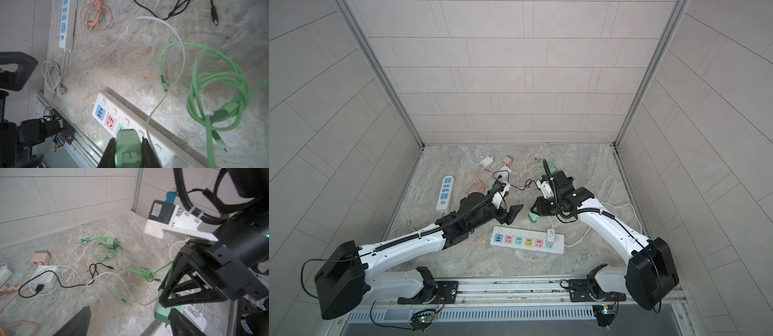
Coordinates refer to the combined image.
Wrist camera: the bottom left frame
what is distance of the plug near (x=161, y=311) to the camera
15.5 centimeters
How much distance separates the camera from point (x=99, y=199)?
55.0 centimeters
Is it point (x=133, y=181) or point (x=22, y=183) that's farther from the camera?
point (x=133, y=181)
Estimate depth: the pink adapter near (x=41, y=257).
32.3 centimeters
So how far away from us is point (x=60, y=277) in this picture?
31.5 centimeters
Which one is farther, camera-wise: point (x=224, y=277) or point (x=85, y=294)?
point (x=85, y=294)
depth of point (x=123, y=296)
30.3 centimeters
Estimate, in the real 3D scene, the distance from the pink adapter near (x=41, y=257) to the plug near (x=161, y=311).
40.1 centimeters
